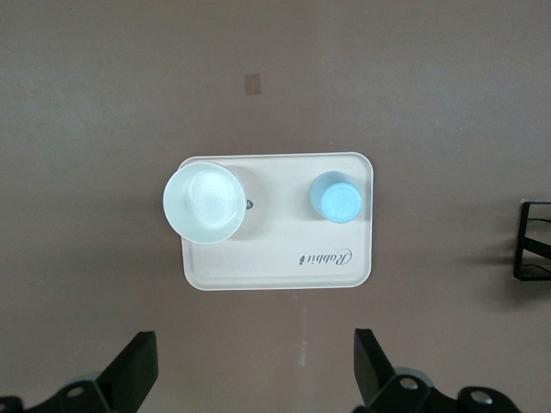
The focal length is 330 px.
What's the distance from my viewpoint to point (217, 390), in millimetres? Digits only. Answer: 606
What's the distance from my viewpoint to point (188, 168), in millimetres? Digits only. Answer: 478
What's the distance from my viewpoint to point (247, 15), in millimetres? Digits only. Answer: 486
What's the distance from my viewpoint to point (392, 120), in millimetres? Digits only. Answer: 513
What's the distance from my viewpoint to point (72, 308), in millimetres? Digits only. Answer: 579
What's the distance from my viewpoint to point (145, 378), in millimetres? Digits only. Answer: 138
